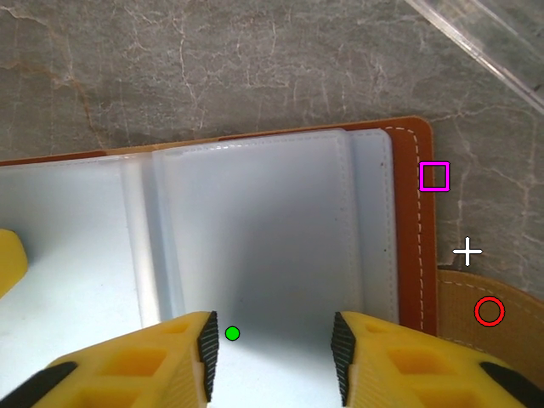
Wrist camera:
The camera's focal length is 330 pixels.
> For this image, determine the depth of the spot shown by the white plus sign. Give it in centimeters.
8.7
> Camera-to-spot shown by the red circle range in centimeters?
8.4
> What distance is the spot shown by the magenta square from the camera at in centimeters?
8.7
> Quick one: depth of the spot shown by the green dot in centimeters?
10.2
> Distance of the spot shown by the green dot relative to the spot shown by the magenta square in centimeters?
7.4
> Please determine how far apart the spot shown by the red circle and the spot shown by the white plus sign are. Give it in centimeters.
1.6
